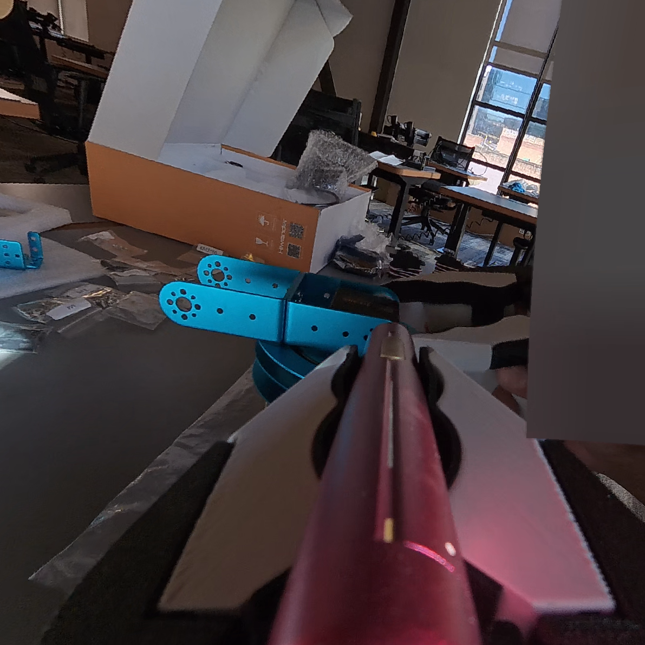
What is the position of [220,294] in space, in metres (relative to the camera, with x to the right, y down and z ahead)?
(-0.050, -0.012, 0.246)

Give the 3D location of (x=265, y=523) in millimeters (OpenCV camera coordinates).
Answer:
(-10, 35, 73)

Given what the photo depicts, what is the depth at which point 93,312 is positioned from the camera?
1.301 feet

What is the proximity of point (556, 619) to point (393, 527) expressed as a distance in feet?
0.09

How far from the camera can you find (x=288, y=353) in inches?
9.58

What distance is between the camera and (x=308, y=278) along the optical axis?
11.32 inches

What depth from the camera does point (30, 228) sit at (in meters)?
0.51

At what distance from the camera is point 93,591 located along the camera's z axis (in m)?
0.07

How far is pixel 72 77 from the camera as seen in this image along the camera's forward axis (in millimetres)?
4069

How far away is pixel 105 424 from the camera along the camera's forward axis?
27.7 cm

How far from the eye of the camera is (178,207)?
23.52 inches

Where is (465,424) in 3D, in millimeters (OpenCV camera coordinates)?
(32, 23, 92)

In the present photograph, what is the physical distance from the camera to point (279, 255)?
58.0 centimetres
